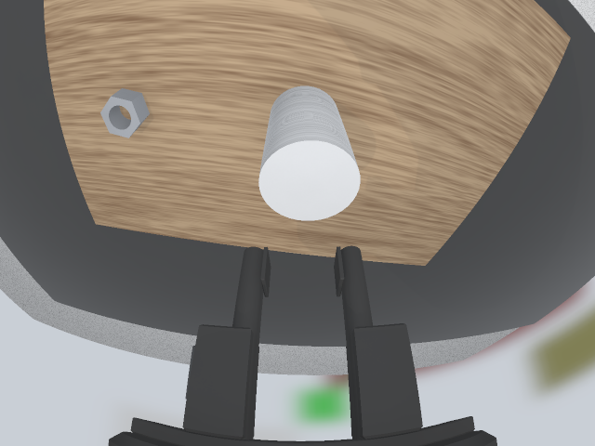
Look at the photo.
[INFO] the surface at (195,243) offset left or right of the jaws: Left 0.12 metres.
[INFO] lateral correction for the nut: Left 0.14 metres.
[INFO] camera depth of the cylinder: 0.12 metres.
